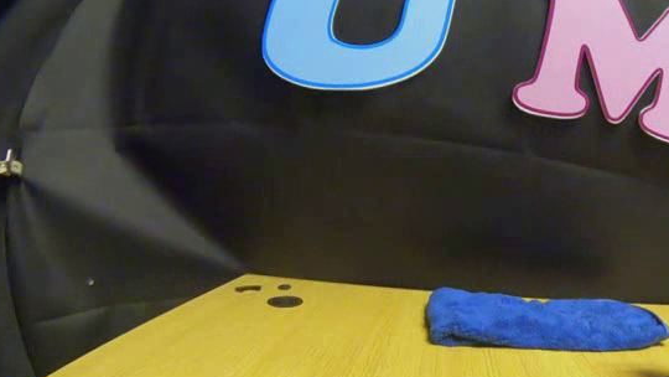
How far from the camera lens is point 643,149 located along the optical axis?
19.72 inches

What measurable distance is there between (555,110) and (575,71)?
86 mm

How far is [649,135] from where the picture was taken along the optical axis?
19.52 inches

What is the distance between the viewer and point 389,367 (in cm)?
36.0

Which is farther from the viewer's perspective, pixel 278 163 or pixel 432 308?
pixel 278 163

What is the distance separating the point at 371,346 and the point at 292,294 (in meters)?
0.241

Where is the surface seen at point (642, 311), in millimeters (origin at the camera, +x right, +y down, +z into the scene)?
(450, 199, 422)

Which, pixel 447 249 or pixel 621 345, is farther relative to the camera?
pixel 447 249

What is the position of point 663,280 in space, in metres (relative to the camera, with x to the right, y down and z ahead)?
(0.593, 0.174, 0.512)

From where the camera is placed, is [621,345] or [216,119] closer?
[621,345]

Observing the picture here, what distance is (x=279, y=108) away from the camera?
62.9 cm

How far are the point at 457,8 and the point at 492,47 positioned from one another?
0.315ft

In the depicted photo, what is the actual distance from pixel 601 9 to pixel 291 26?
49.6 centimetres

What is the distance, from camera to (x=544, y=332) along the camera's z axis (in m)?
0.399

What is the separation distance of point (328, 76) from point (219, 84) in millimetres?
191

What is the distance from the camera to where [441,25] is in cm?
55.3

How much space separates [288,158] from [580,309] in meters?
0.533

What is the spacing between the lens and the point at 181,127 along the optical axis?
658 millimetres

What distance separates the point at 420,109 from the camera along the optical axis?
585 mm

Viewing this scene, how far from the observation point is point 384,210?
24.60 inches

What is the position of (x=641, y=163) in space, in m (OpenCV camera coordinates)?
(0.489, -0.075, 0.505)
